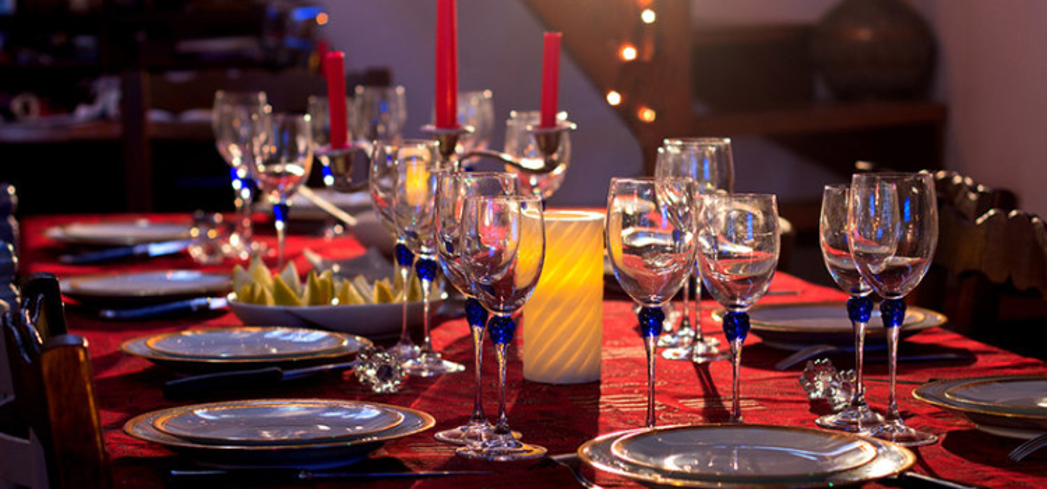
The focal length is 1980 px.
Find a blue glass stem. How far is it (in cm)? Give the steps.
Position in the image: (892, 331)
Edges: (892, 299), (892, 421)
Size in the image = 421 - 299 = 122 px
Actual size ≈ 10.8 cm
Depth = focal length × actual size / size in the image = 1980 × 10.8 / 122 = 175.3 cm
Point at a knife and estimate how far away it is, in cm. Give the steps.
Position in the image: (244, 379)
Edges: (164, 390), (358, 363)
Size in the image = √((358 - 164)² + (390 - 363)²) = 196 px
Actual size ≈ 18.9 cm
Depth = focal length × actual size / size in the image = 1980 × 18.9 / 196 = 190.9 cm
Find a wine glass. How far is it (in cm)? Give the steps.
Position in the image: (892, 263)
Edges: (889, 173), (898, 442)
Size in the image = √((898 - 889)² + (442 - 173)²) = 269 px
Actual size ≈ 23.6 cm
Depth = focal length × actual size / size in the image = 1980 × 23.6 / 269 = 173.7 cm
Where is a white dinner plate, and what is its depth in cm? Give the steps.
Position in the image: (278, 450)
Edges: (127, 433), (434, 422)
Size in the image = √((434 - 127)² + (433 - 422)²) = 307 px
Actual size ≈ 25.2 cm
Depth = focal length × actual size / size in the image = 1980 × 25.2 / 307 = 162.5 cm
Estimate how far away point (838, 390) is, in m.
1.846
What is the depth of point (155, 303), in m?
2.454
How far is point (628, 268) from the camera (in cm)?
172.3
